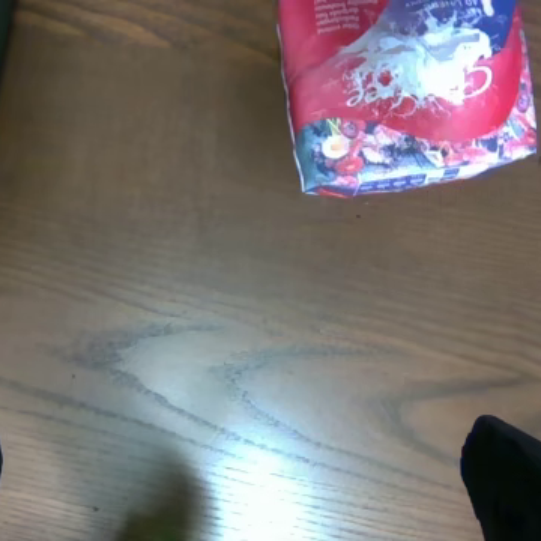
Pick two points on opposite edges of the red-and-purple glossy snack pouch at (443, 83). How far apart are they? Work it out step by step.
Real span ≈ 13.3 cm
Edges: (288, 101), (529, 74)
Span in pixels = sqrt((529 - 288)^2 + (101 - 74)^2) = 243 px
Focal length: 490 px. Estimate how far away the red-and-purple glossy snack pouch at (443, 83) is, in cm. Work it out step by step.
Distance from the camera = focal length * real span / span in pixels = 490 * 13.3 / 243 = 26.8 cm
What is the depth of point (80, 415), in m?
0.350
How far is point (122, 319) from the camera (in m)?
0.344
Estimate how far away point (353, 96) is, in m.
0.267
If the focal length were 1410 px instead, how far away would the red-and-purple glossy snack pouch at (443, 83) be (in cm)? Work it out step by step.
Distance from the camera = focal length * real span / span in pixels = 1410 * 13.3 / 243 = 77.2 cm
